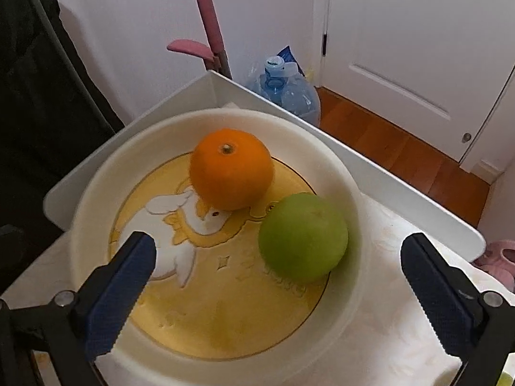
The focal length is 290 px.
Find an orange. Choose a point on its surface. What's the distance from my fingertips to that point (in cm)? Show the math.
Where the fingertips would meet: at (278, 233), depth ~ 12.9 cm
Orange: at (231, 170), depth ~ 17.9 cm
Forward = object depth - fingertip depth = 17.9 - 12.9 = 5.0 cm
Right of the fingertips ~ -2.8 cm
Down from the fingertips ~ -2.6 cm
Straight-line distance = sqrt(forward**2 + right**2 + down**2) = sqrt(5.0**2 + (-2.8)**2 + (-2.6)**2) = 6.3 cm
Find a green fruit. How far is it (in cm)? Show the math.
Pixel: (302, 236)
Opposite edges: (265, 216), (340, 261)
Size in the image = sqrt((340 - 265)**2 + (261 - 216)**2) = 87 px
Actual size ~ 4.9 cm
Distance from the camera = focal length * actual size / size in the image = 290 * 4.9 / 87 = 16.3 cm
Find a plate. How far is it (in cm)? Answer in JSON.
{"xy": [351, 309], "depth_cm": 13.8}
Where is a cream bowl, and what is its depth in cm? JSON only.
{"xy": [358, 208], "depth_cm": 17.4}
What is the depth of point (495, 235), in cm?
72.3
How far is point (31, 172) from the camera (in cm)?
33.4
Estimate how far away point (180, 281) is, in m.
0.174
